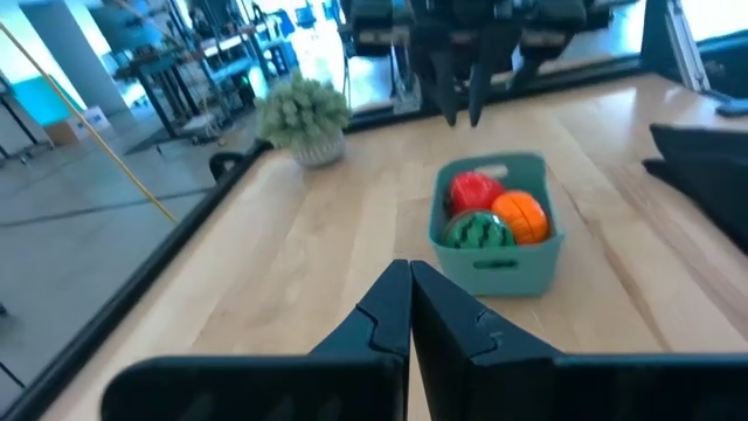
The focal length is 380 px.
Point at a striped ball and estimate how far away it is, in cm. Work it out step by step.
Location: (476, 229)
Endpoints: (445, 229), (510, 229)
Span in pixels = 510 - 445 = 65 px
True span ≈ 5.1 cm
Depth = focal length × true span / span in pixels = 380 × 5.1 / 65 = 29.8 cm
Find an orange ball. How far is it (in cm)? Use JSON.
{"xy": [516, 206], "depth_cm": 32.8}
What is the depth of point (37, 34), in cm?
446.0
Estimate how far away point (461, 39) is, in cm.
29.0
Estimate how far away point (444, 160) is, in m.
0.54
